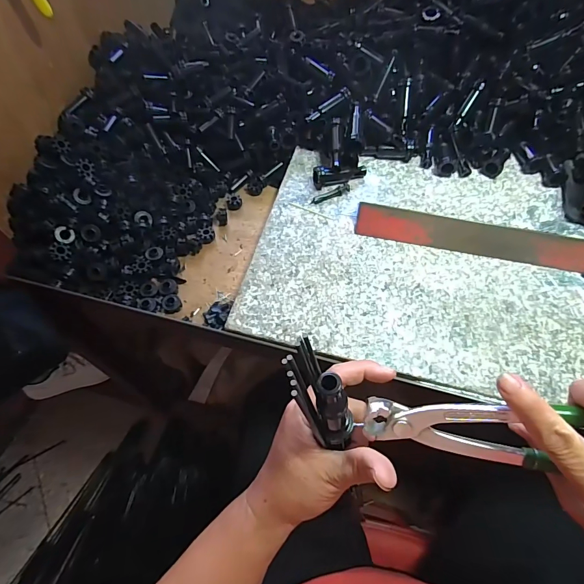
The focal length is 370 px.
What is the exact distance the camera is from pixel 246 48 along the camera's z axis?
0.506 meters

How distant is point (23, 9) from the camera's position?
0.374m

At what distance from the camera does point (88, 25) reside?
457 mm

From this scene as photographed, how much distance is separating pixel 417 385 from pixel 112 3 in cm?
59.1

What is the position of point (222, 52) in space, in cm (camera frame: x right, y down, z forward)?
(-9.0, -31.4, 50.0)

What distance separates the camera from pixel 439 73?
523 mm

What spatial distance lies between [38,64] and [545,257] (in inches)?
22.75

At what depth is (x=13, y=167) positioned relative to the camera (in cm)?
39.9

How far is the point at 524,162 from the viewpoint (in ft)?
1.610

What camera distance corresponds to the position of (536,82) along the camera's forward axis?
1.617 feet

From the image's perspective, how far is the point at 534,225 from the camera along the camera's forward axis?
44.2 cm

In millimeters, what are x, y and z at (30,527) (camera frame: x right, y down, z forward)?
(-671, 608, 986)

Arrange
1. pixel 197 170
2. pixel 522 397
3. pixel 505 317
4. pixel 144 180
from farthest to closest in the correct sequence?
pixel 197 170 > pixel 144 180 > pixel 505 317 > pixel 522 397

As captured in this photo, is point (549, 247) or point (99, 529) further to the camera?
point (99, 529)

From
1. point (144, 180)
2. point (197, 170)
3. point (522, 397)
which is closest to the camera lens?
point (522, 397)

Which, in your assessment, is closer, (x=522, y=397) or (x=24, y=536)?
(x=522, y=397)

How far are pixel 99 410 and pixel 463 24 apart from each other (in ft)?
3.894

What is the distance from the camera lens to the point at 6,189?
397mm

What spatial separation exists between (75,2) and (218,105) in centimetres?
17.7

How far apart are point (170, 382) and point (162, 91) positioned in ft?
2.428

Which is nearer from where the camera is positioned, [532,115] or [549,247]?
[549,247]

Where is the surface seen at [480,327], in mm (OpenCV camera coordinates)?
(193, 36, 373)

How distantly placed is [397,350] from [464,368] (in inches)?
2.57
